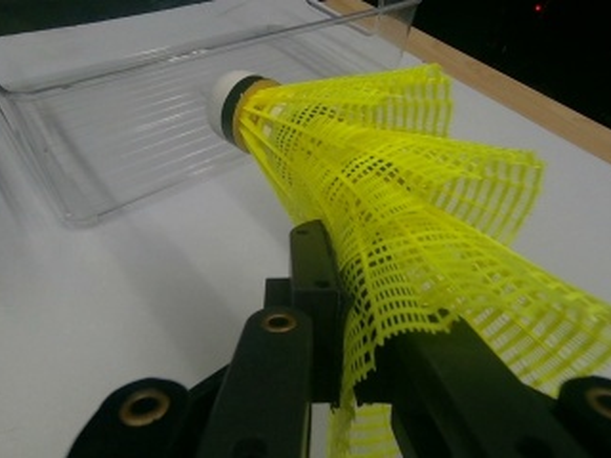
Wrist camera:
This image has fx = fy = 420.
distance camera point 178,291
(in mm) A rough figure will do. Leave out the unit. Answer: 193
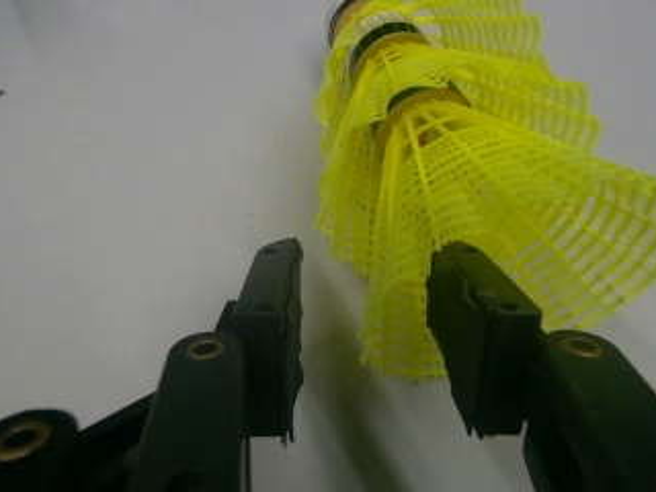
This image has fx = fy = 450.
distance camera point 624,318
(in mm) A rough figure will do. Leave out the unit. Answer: 119
